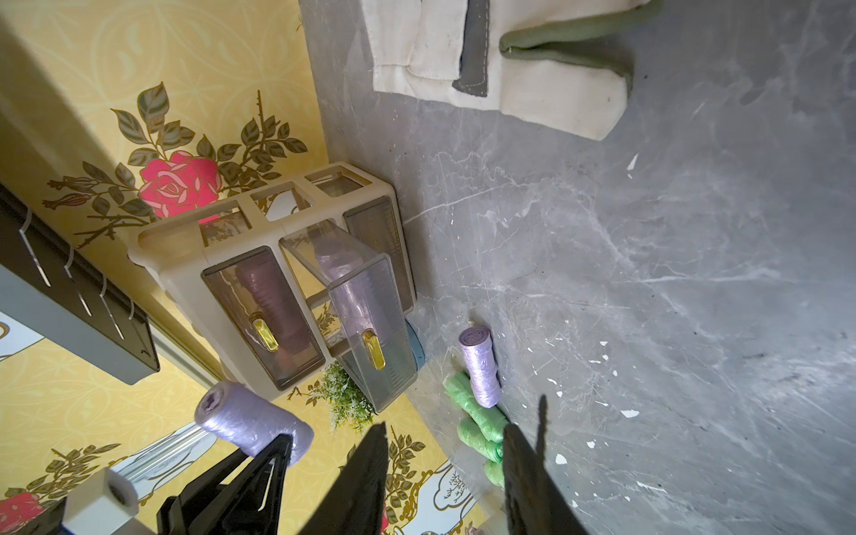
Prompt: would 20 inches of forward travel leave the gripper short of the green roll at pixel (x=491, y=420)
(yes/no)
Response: no

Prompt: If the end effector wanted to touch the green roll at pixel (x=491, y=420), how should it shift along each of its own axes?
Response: The gripper should go 73 millimetres right, 274 millimetres down and 224 millimetres forward.

